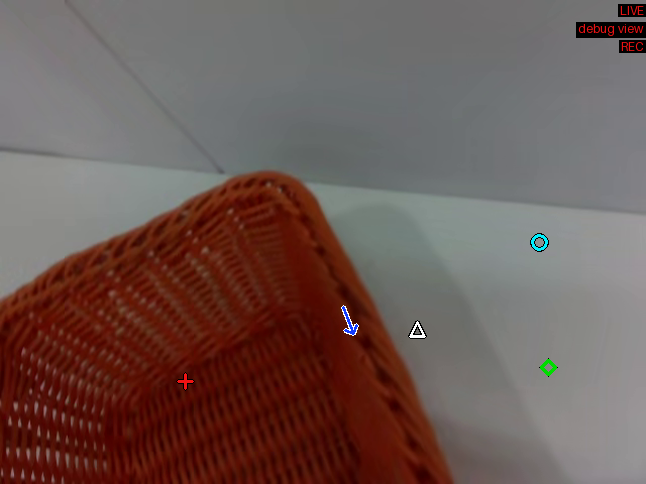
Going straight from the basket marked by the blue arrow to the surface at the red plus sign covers 16.5 cm.
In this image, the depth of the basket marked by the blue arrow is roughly 24.9 cm.
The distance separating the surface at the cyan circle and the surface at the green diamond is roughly 7.1 cm.
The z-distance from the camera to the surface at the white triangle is 33.8 cm.
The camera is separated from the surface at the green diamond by 30.3 cm.
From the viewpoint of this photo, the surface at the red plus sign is 37.4 cm away.
